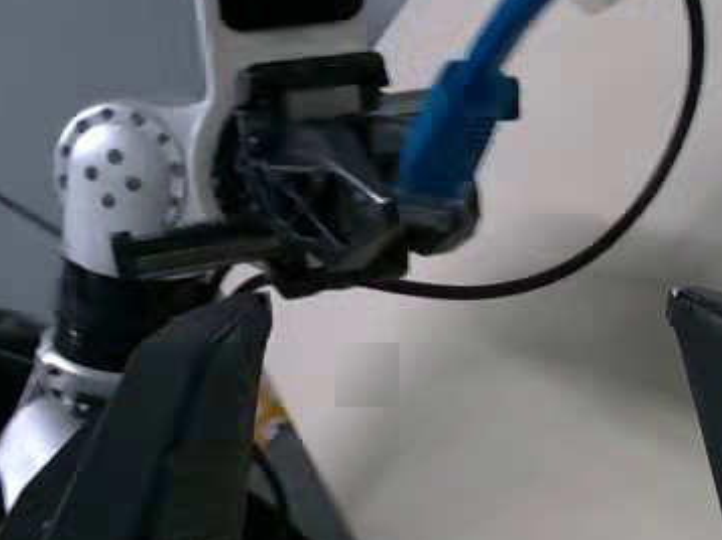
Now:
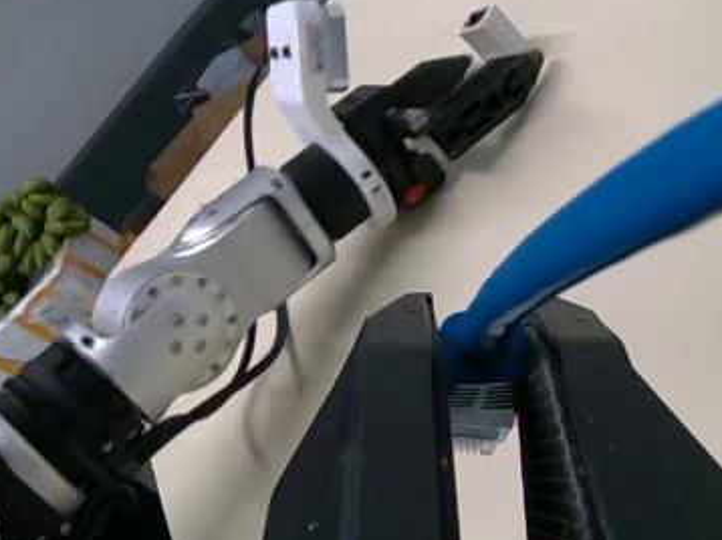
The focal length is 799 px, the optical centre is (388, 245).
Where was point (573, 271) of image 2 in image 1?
on the gripper
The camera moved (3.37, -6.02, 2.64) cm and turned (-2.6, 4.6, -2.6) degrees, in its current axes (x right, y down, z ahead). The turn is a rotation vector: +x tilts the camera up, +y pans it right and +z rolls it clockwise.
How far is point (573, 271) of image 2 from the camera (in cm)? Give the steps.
Same point in image 1: it moves with the camera, so can't triangulate
Depth: about 6.4 cm
